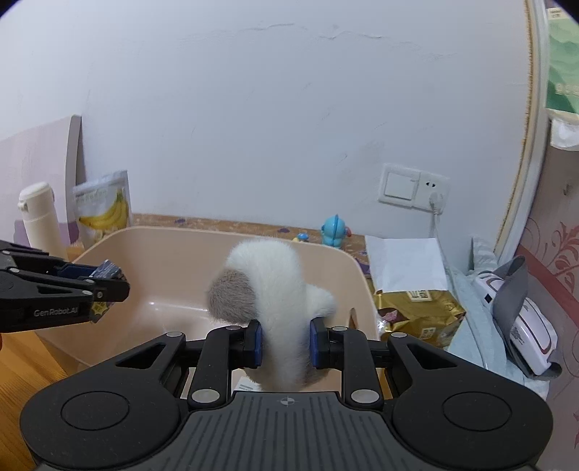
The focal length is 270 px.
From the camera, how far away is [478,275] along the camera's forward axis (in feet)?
1.457

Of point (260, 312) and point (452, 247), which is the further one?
point (452, 247)

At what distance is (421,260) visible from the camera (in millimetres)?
344

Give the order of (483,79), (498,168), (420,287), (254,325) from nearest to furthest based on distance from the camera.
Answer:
(254,325)
(420,287)
(483,79)
(498,168)

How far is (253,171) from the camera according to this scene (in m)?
0.568

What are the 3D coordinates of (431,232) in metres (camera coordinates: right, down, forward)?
(0.357, -0.055, 0.602)

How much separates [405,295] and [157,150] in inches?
23.26

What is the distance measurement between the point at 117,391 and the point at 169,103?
0.619m

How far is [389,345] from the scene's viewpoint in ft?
0.287

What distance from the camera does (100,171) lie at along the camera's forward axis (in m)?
0.579

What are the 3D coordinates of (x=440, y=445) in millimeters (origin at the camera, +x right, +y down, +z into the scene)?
(30, 37, 37)

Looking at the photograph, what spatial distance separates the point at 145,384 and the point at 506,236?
81.4 cm

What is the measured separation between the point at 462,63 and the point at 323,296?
2.079 feet

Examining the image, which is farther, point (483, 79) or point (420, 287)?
point (483, 79)

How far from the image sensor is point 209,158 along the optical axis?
0.557 m

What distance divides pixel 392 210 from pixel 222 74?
1.583 ft

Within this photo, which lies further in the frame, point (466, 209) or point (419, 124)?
point (466, 209)

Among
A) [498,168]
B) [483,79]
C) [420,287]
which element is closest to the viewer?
[420,287]

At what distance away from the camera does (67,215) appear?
53.5cm

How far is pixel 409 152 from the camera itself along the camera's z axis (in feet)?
1.692

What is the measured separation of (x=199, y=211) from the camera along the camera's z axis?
621mm

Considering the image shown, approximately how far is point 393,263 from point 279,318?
262 millimetres

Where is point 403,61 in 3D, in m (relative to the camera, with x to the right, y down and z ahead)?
(0.241, -0.401, 0.417)
